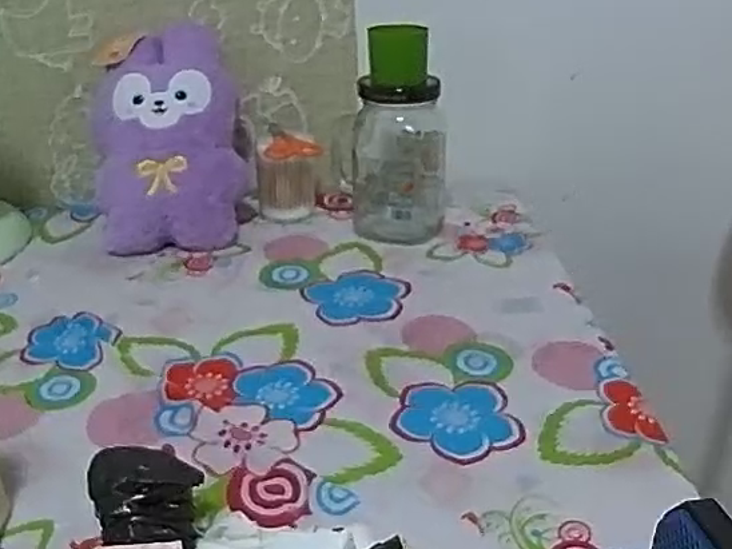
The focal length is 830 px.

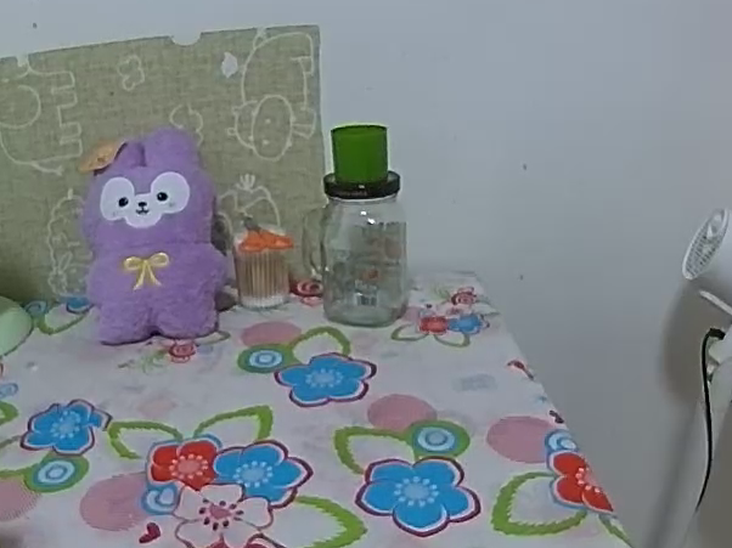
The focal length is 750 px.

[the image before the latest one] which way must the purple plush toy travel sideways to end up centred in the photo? right
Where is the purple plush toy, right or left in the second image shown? left
